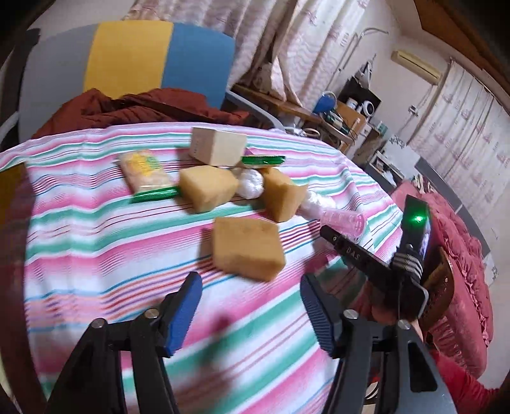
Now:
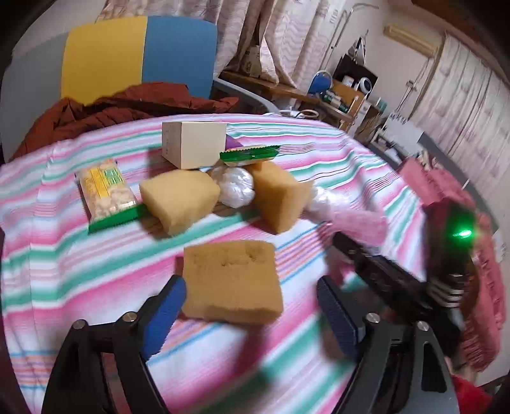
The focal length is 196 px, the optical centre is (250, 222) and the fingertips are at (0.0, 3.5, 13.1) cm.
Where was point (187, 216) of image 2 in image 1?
[215, 198]
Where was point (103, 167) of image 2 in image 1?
[143, 154]
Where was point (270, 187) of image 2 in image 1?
[276, 185]
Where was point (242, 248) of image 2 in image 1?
[257, 224]
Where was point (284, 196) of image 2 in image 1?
[286, 193]
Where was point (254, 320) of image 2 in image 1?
[261, 275]
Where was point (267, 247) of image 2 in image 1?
[274, 226]
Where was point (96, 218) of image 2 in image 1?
[139, 192]
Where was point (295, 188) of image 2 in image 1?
[295, 188]
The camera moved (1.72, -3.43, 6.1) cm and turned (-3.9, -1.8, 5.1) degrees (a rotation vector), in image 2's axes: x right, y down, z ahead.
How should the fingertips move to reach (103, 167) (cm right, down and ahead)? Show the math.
In image 1: (143, 154)
Lens distortion: too large to triangulate
Estimated depth ≈ 17.2 cm
Right of the camera ≈ -16.9 cm
Down from the camera ≈ -6.3 cm
Offset = (right, down, depth) − fingertips = (-16.9, -6.3, 17.2) − (0.0, 3.5, 13.1) = (-16.9, -9.8, 4.1) cm
Would the fingertips close on that exact spot? no
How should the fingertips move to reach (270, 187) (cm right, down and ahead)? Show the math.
In image 1: (276, 185)
Lens distortion: small
Without the rotation = (276, 185) rotated by (3.9, 1.8, -5.1) degrees = (279, 168)
Parallax in y = 168 − 187 = -19 px
Pixels from centre = 168 − 222 = -54 px
Depth = (focal length × move down − pixels from centre × move ahead) ÷ parallax = (196 × (-3.43) − (-54) × 6.1) ÷ (-19) = (-672.28 − (-329.4)) ÷ (-19) = -342.88 ÷ (-19) = 18.0 cm
Right of the camera = (x − centre x) × depth ÷ focal length = (270 − 250) × 18.0 ÷ 196 = 1.8 cm
Down from the camera = (y − centre y) × depth ÷ focal length = (187 − 222) × 18.0 ÷ 196 = -3.2 cm
Offset = (right, down, depth) − fingertips = (1.8, -3.2, 18.0) − (0.0, 3.5, 13.1) = (1.8, -6.7, 4.9) cm
Would the fingertips close on that exact spot? no
